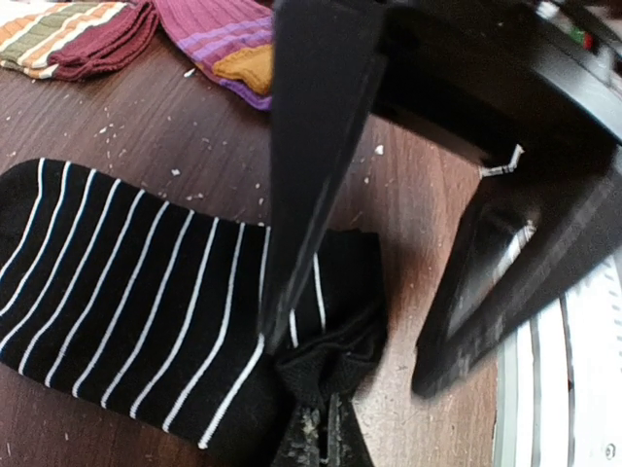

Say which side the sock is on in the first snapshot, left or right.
left
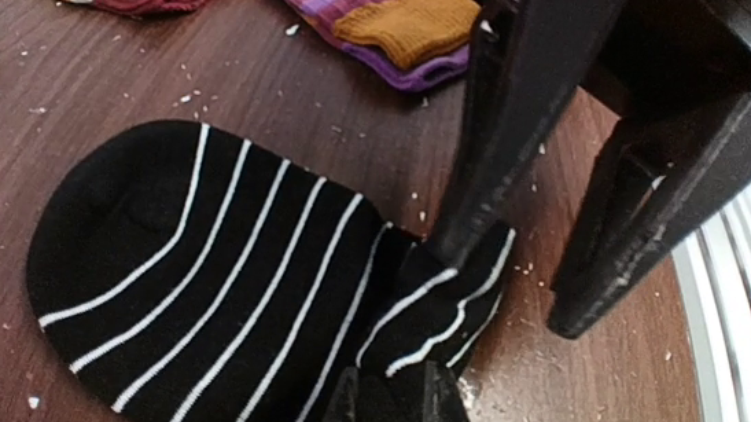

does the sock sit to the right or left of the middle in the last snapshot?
left
